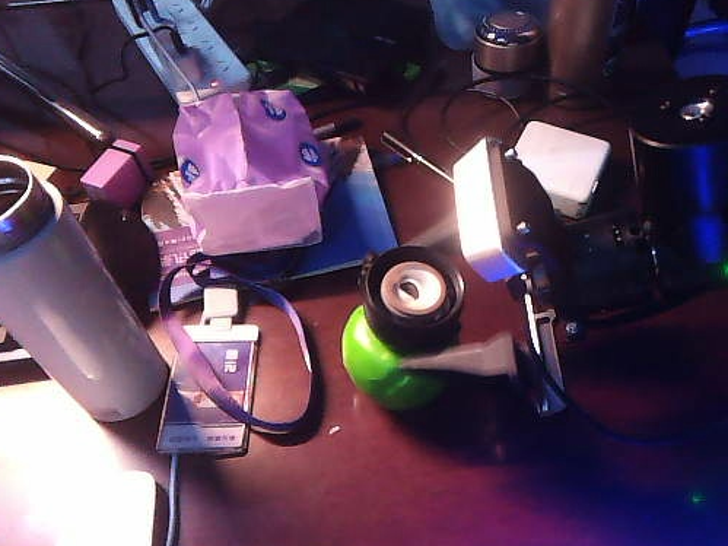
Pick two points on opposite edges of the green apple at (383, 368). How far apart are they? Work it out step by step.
Real size ≈ 7.4 cm
Edges: (343, 329), (422, 405)
Size in the image = √((422 − 343)² + (405 − 329)²) = 110 px
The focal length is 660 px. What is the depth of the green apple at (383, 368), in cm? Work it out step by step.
Distance from the camera = focal length × real size ÷ size in the image = 660 × 7.4 ÷ 110 = 44.4 cm
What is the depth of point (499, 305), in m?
0.532
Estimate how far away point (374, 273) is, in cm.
40.6
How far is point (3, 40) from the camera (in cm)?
77.0
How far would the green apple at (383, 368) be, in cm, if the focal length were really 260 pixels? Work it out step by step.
Distance from the camera = focal length × real size ÷ size in the image = 260 × 7.4 ÷ 110 = 17.5 cm
